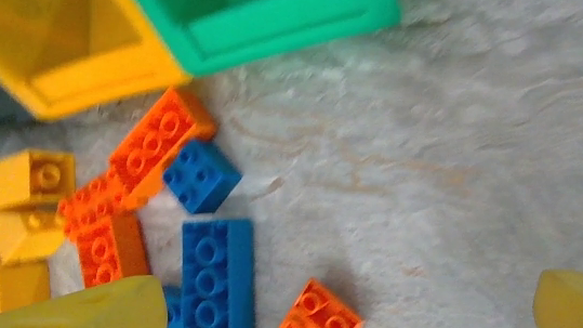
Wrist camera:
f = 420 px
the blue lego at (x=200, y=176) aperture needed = 0.035 metres
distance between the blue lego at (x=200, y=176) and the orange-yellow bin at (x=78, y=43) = 0.152 metres
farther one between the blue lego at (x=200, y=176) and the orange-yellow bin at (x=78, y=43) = The orange-yellow bin
